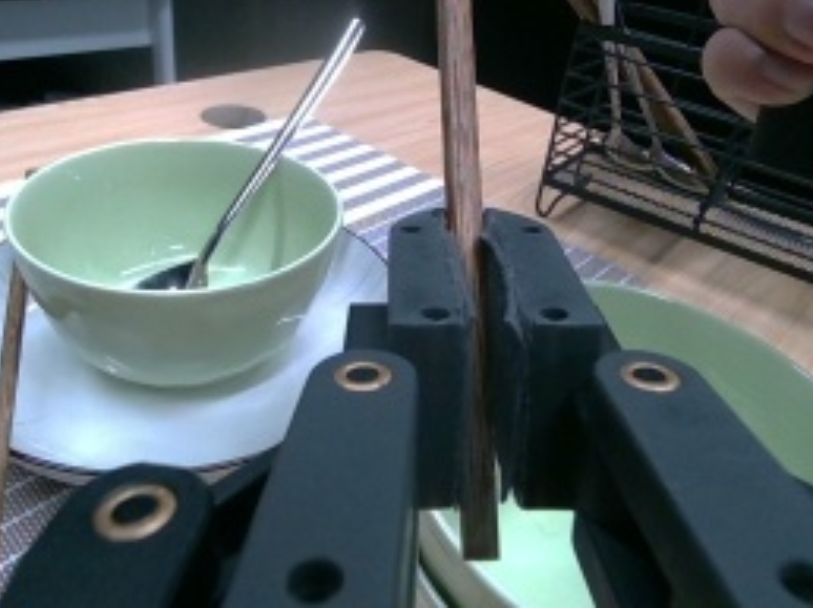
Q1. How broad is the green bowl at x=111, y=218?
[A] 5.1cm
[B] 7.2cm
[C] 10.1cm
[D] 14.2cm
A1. [C] 10.1cm

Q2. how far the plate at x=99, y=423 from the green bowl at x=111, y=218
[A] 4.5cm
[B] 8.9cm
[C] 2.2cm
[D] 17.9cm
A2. [B] 8.9cm

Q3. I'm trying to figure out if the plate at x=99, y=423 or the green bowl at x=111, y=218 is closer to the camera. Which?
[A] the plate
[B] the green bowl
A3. [A] the plate

